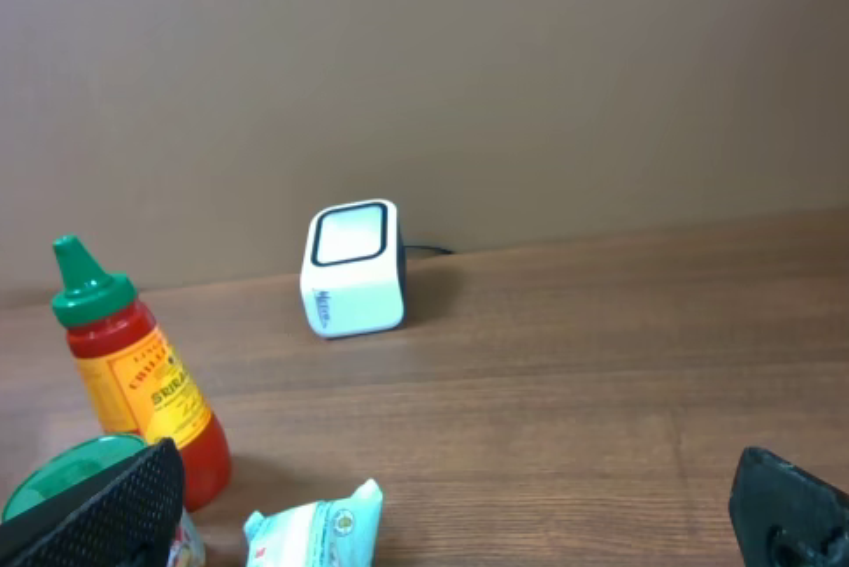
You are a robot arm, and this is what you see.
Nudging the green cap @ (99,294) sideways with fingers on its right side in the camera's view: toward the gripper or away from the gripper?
away from the gripper
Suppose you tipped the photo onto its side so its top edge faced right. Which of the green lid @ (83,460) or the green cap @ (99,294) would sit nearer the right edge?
the green cap
